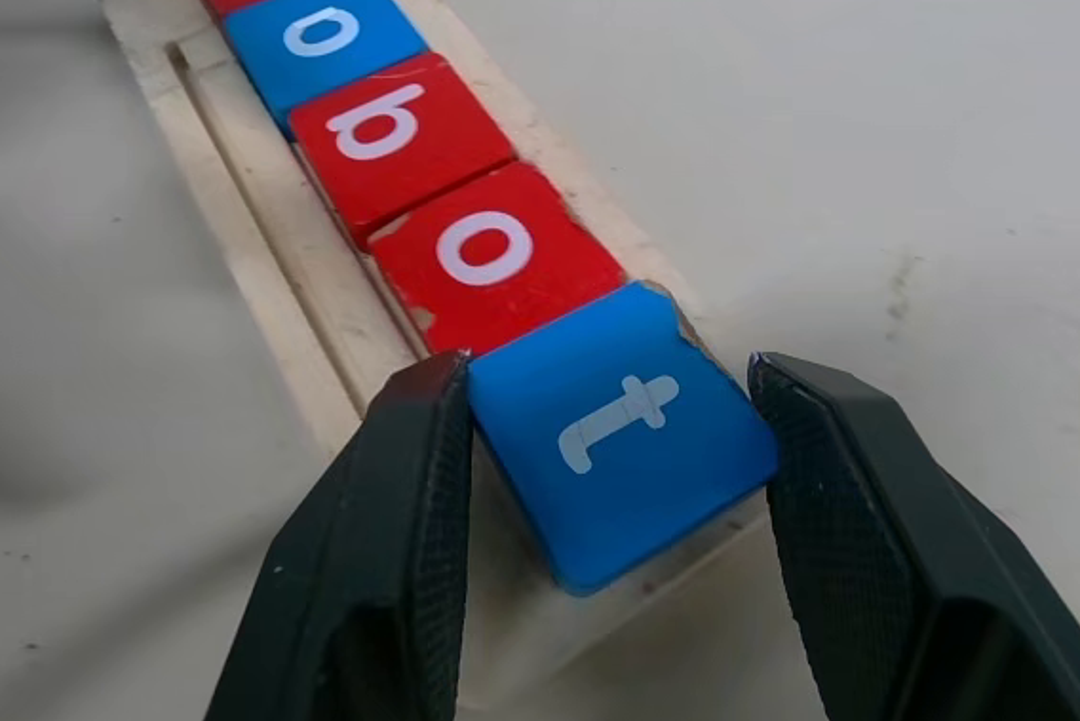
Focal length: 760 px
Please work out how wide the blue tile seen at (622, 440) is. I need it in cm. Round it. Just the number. 3
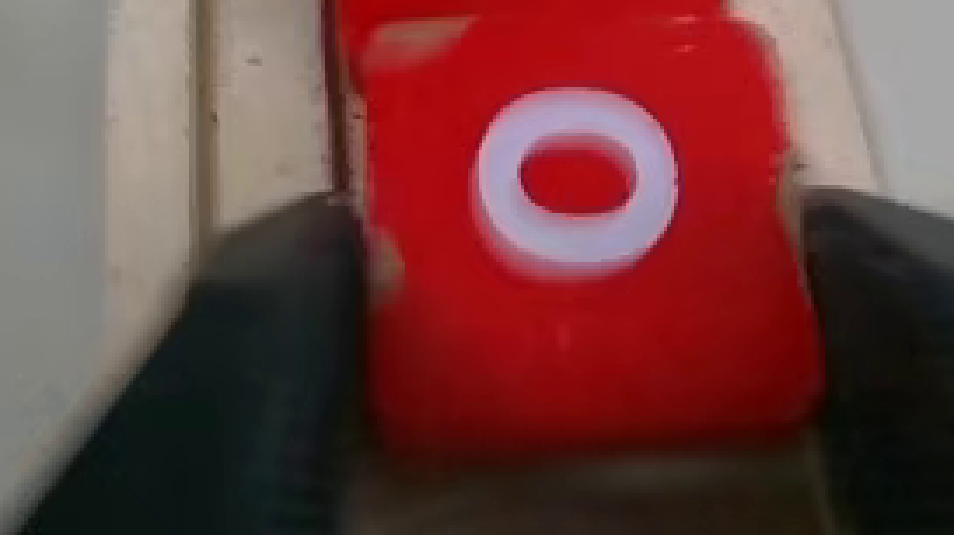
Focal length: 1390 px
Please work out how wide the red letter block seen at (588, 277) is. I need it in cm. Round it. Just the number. 3
